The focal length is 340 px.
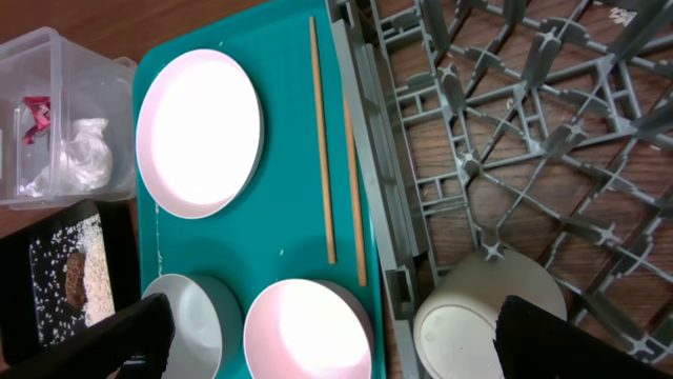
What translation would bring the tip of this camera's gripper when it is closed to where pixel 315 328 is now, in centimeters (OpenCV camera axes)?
(-1.6, 9.8, 22.6)

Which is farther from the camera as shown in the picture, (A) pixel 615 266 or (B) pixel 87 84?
(B) pixel 87 84

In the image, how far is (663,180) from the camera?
22.2cm

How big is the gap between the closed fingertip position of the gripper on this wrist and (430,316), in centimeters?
10.9

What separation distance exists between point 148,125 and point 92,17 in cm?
24.1

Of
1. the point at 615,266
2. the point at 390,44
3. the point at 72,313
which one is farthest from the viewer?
the point at 72,313

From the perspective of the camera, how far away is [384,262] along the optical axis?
201 millimetres

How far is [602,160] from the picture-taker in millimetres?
234

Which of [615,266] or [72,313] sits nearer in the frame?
[615,266]

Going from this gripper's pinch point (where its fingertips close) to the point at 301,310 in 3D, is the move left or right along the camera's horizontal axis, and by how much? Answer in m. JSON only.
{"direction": "left", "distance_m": 0.030}

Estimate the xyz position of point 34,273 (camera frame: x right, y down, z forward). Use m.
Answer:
(-0.485, 0.138, 0.547)

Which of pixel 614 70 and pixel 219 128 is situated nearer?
pixel 614 70

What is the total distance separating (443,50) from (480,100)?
5.0cm

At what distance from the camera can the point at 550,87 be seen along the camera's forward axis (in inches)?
9.50

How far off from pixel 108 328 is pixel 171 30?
0.454m

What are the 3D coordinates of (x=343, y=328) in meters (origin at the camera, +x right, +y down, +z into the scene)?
(0.009, 0.127, 0.308)

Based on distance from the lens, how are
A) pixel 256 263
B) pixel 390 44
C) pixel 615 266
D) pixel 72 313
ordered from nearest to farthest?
pixel 615 266
pixel 390 44
pixel 256 263
pixel 72 313

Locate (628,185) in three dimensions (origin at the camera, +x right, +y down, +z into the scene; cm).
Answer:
(18.9, -0.1, 21.7)

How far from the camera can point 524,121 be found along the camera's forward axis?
247mm

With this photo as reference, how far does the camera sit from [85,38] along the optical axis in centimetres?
51.0

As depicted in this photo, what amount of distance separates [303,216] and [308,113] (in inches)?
4.03

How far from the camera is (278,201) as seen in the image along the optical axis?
35.2cm

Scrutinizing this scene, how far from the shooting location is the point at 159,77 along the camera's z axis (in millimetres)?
399

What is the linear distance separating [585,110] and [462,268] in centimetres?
13.8

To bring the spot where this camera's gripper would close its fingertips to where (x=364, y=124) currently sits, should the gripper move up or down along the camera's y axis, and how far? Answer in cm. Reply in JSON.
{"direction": "up", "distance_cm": 7.3}

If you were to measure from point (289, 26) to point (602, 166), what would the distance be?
300 mm

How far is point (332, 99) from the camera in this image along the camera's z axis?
32.7 centimetres
